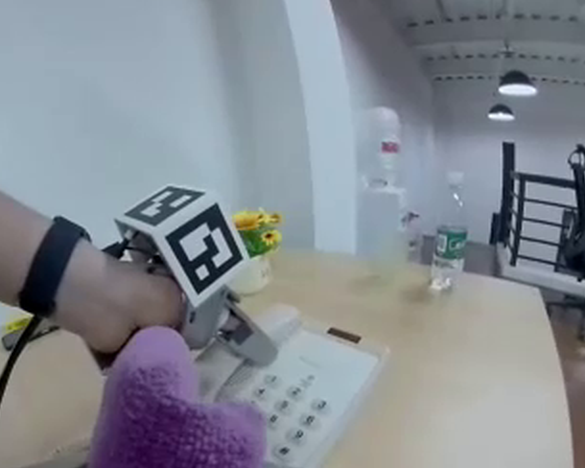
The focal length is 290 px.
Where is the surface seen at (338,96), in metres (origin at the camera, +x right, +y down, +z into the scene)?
(0.254, -0.678, 1.538)

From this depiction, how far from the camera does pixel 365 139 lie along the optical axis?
190.1 centimetres

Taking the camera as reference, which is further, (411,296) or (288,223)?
(288,223)

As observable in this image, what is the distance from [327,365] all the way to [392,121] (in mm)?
1846

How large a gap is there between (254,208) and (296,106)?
46.5cm

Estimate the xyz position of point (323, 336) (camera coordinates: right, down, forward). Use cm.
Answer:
(4.0, 11.5, 33.6)

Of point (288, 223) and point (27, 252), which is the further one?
point (288, 223)

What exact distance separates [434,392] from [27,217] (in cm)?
45.6

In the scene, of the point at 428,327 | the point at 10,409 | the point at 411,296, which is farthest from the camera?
the point at 411,296

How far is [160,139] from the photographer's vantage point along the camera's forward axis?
936 millimetres

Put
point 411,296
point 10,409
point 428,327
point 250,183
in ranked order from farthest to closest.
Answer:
point 250,183 → point 411,296 → point 428,327 → point 10,409

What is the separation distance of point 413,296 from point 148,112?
0.92 m

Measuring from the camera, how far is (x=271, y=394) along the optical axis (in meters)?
0.27

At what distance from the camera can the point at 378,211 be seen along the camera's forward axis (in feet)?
6.27

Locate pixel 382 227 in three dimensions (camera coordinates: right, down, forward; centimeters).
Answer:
(55.0, -5.0, 192.3)

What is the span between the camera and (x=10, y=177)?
0.52 meters

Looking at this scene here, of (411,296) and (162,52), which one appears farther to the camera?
(162,52)

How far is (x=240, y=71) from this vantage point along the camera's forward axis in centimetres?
130.4

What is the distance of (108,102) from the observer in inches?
30.39

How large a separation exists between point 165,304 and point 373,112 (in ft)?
6.34

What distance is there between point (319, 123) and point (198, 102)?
20.53 inches

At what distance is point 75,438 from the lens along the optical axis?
207 mm

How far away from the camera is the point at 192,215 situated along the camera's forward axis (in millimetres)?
200
